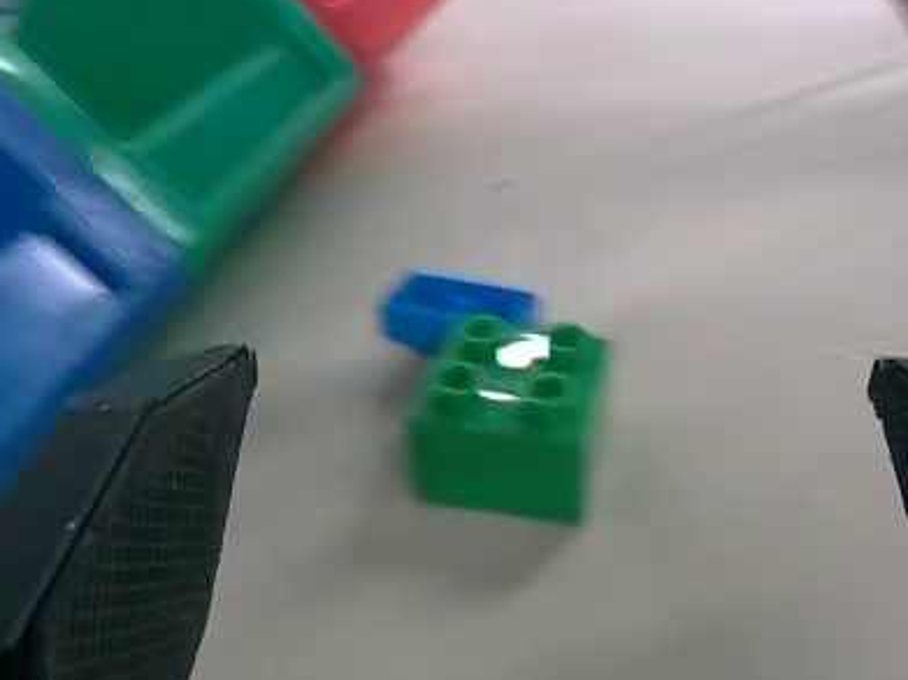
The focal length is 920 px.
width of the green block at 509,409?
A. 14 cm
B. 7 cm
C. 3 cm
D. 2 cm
C.

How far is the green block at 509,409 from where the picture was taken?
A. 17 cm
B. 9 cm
A.

